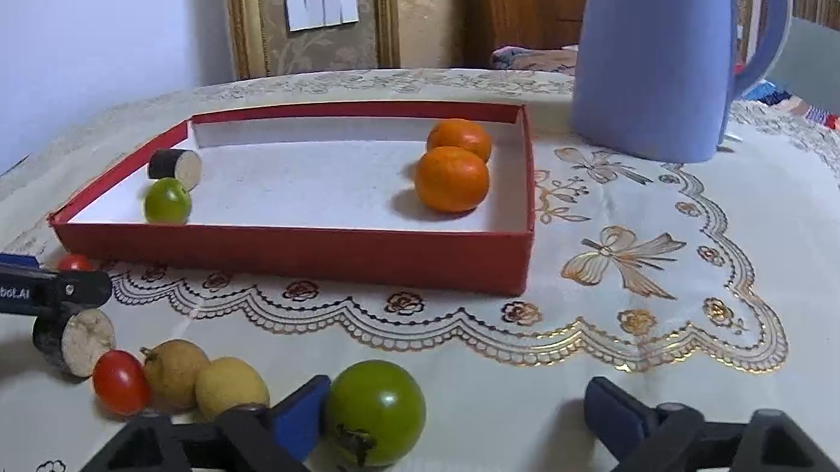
- What is the direct line distance between the small red tomato at pixel <119, 380> and the green tomato at pixel <373, 404>?
- About 4.6 in
- Depth to the red tray at pixel <303, 190>, please.
- About 11.7 in
- Of the blue kettle at pixel <654, 90> and the small red tomato at pixel <119, 380>, which is a longer way from the camera?
- The blue kettle
- Would a ruler show the green tomato at pixel <373, 404> as wider than 2.5 in? Write 1 for yes and 0 for no.
- 0
